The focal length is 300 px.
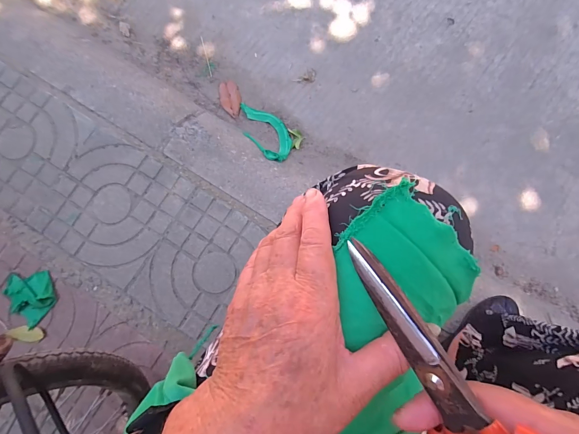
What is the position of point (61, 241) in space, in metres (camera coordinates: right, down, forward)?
(-0.521, 0.055, 0.688)

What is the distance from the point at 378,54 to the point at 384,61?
25 millimetres

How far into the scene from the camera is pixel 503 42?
82.5 cm

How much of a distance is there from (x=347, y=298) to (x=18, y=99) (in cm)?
94.7

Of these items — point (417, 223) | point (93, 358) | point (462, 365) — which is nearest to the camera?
point (417, 223)

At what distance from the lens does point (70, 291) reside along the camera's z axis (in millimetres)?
673

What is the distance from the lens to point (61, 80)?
755mm

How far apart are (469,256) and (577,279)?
85.6 cm

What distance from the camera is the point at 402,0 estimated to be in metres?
0.844

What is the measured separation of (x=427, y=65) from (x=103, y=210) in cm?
91.6

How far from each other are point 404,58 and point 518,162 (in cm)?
41.1

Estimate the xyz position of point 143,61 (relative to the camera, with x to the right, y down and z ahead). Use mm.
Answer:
(-404, -432, 832)

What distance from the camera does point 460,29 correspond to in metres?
0.829

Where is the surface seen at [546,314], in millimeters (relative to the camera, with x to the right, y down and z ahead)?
(631, 239, 739)

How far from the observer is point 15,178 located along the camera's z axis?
704mm

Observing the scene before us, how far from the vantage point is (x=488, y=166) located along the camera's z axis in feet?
2.593

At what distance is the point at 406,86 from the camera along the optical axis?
82.5 centimetres

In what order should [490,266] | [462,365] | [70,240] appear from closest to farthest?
[462,365] → [70,240] → [490,266]

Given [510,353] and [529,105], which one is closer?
[510,353]

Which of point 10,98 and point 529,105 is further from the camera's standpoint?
point 529,105

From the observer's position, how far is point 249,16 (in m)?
0.857

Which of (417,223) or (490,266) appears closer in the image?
(417,223)

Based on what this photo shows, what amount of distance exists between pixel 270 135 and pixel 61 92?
52.7cm
